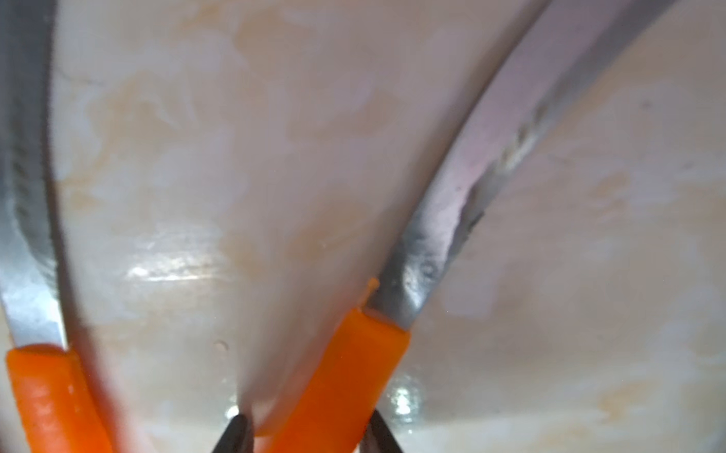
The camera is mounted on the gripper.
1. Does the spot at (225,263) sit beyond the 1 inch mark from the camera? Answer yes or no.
Yes
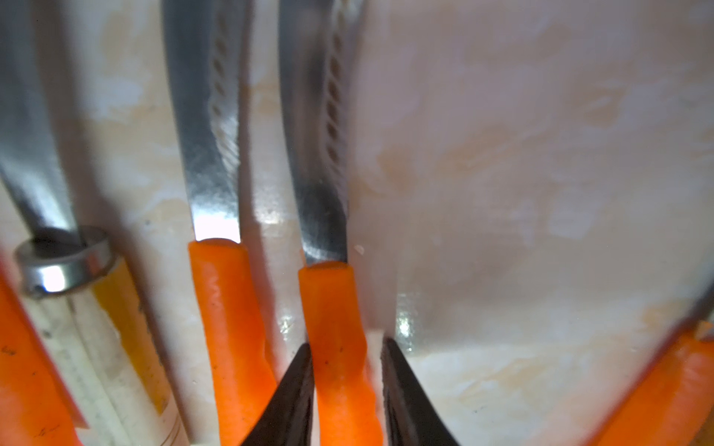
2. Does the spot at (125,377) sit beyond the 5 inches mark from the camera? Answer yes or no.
No
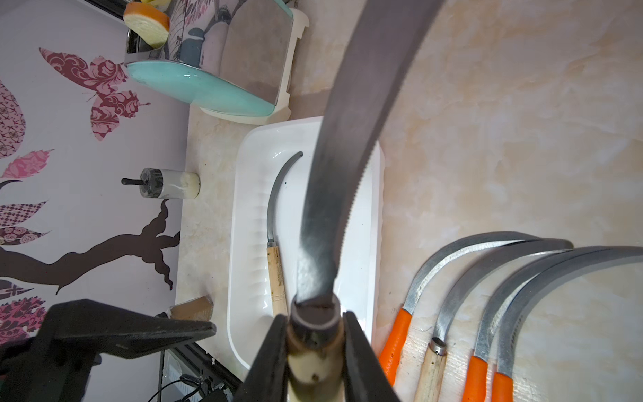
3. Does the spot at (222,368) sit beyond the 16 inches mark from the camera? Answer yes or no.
Yes
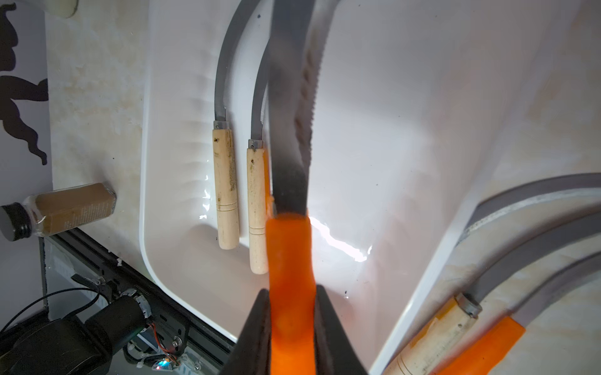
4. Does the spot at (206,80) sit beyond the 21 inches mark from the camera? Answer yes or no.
No
